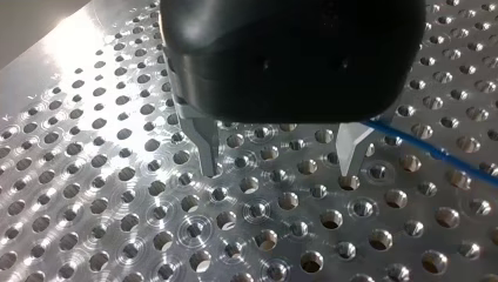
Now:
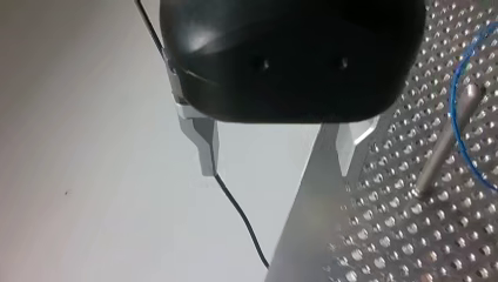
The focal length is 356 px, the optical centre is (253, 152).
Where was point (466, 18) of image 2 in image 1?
out of view
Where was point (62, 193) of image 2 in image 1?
out of view
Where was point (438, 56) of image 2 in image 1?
out of view
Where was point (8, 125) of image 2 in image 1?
out of view
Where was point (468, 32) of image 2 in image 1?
out of view
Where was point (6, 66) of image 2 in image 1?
out of view
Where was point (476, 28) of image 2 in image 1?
out of view
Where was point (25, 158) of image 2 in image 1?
out of view
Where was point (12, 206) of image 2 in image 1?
out of view
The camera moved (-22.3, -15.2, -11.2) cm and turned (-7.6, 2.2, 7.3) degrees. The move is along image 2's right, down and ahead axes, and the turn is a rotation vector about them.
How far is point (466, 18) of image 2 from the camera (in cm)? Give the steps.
Match in image 1: out of view, so can't triangulate
Depth by eye ≈ 43.0 cm
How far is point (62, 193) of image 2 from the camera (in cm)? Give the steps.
Match in image 1: out of view, so can't triangulate
Depth by eye ≈ 119.4 cm
